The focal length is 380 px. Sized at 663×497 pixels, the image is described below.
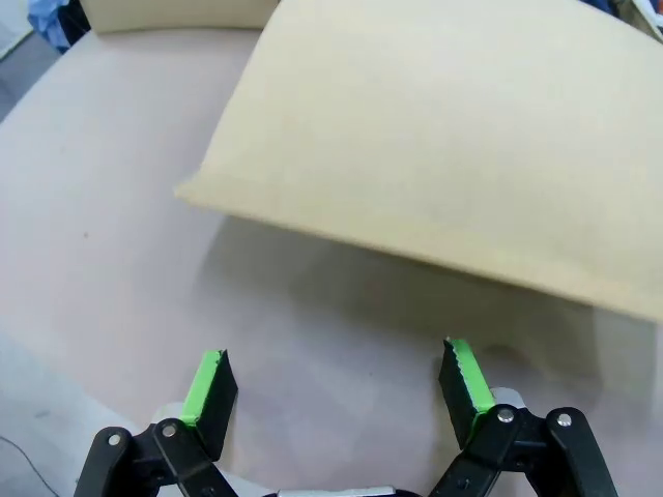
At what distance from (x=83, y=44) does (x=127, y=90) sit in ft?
0.525

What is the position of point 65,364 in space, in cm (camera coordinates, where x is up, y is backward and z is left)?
(-5.9, -15.8, 14.1)

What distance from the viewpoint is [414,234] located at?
123 millimetres

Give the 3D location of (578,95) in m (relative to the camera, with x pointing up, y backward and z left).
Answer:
(0.074, -0.138, -0.115)

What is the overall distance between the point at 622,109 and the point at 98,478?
24.7 centimetres

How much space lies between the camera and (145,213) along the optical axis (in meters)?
0.198

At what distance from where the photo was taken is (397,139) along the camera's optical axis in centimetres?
13.8

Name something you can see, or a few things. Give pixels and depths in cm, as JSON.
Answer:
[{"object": "flap lid", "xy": [466, 136], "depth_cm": 13.6}]

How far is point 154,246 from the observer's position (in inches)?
7.39

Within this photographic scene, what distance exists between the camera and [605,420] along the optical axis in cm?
13.8

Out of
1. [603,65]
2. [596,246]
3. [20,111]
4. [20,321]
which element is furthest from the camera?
[20,111]

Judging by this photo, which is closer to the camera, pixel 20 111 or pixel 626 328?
pixel 626 328

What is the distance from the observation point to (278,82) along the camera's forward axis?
15.1 centimetres

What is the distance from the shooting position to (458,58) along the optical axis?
0.146 meters

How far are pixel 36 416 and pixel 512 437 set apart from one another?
22.0 cm

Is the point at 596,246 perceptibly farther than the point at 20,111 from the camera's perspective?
No

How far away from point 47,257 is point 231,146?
14.9 cm

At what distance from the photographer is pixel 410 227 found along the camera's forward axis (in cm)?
12.7
